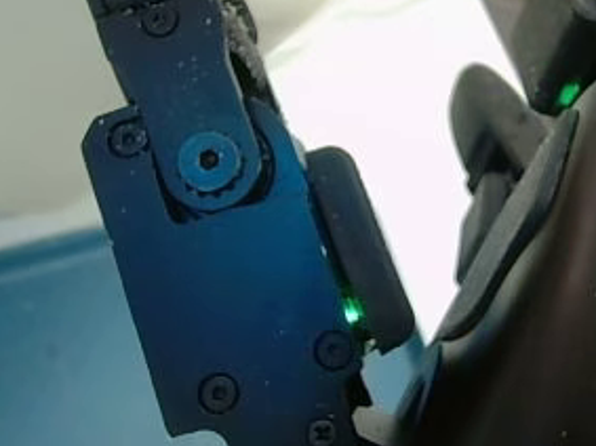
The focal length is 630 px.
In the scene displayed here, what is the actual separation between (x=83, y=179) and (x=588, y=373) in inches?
7.67

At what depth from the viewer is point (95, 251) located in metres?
0.274

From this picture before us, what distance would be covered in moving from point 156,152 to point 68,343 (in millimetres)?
206

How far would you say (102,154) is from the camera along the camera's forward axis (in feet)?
0.245

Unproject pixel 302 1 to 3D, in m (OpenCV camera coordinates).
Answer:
(0.001, -0.053, 0.153)

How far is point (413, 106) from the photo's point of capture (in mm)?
448

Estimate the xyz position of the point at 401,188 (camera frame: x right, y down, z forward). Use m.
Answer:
(0.068, -0.023, 0.413)

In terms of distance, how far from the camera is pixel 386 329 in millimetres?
74

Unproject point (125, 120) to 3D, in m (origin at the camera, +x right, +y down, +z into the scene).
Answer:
(-0.019, -0.011, 0.075)

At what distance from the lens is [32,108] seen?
7.78 inches

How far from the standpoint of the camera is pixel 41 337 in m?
0.254

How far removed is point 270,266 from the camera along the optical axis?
2.78 inches

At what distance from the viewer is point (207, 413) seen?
0.232ft

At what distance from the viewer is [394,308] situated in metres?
0.074
